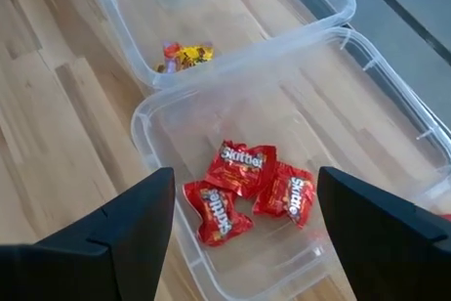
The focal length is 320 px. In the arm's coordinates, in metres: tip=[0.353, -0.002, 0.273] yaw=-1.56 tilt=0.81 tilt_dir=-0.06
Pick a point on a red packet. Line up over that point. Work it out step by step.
Red packet: at (226, 223)
Going straight down, the gripper lands at: (209, 249)
Error right in the image ~ 0.019 m
Error up in the image ~ 0.027 m
Image right, in the arm's axes = (cos(yaw), sin(yaw)) = (cos(-1.56), sin(-1.56)) = (0.011, -1.000)
Image up, in the arm's axes = (-sin(yaw), cos(yaw)) = (1.000, 0.011)
Move = error right * image right + error up * image up = 0.019 * (0.011, -1.000) + 0.027 * (1.000, 0.011) = (0.027, -0.019) m
Goal = tip + move = (0.353, -0.002) + (0.027, -0.019) = (0.380, -0.021) m
Distance to move = sqrt(0.027**2 + (-0.019)**2) = 0.033 m
Lined up to begin with (within 0.02 m)? 0.033 >= 0.02, so no
